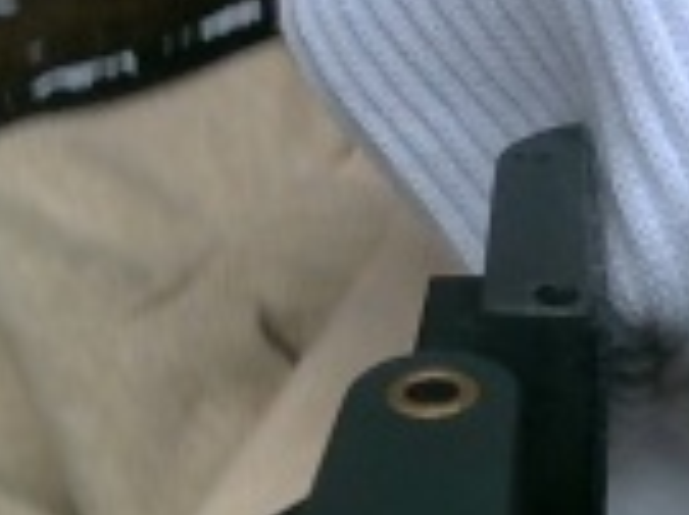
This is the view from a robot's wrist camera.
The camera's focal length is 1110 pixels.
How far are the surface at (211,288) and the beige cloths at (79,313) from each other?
~20 millimeters
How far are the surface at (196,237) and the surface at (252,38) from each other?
~50 millimeters
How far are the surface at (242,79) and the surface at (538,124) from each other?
~102 millimeters
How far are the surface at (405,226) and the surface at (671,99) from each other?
~89 millimeters
